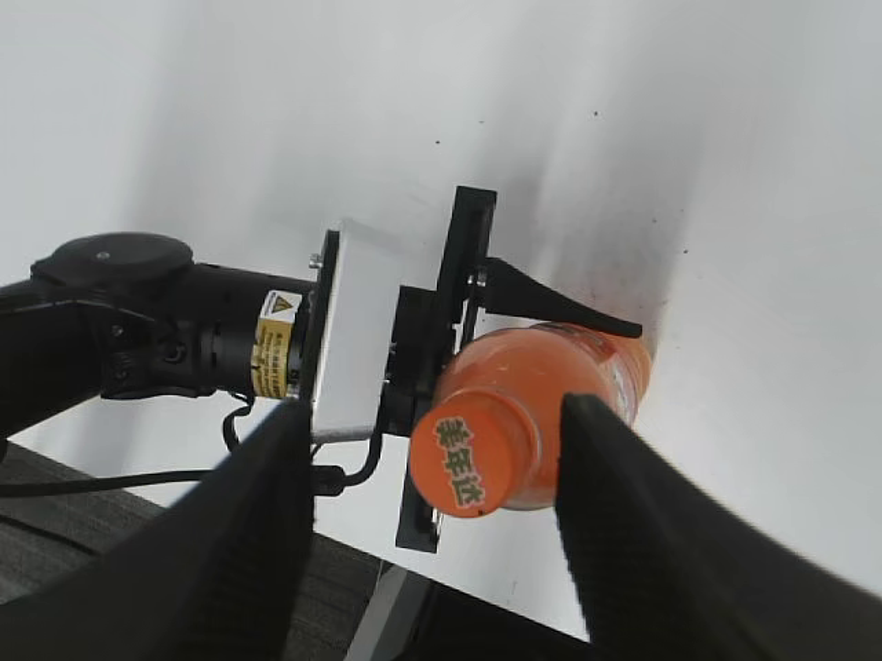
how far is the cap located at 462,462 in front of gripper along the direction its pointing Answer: 33 millimetres
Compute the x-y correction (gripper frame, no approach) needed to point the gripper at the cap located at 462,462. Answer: right 6 millimetres / down 29 millimetres
